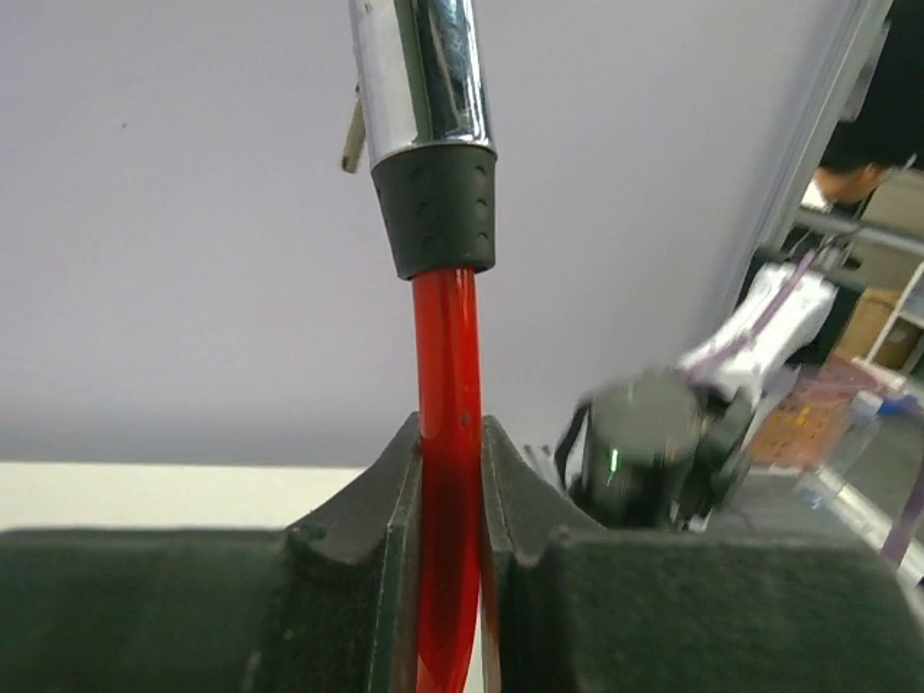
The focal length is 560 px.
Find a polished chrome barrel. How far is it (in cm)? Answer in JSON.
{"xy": [422, 90], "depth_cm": 9.4}
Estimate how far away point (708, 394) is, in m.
0.383
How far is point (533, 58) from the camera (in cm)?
58.9
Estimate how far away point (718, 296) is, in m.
0.799
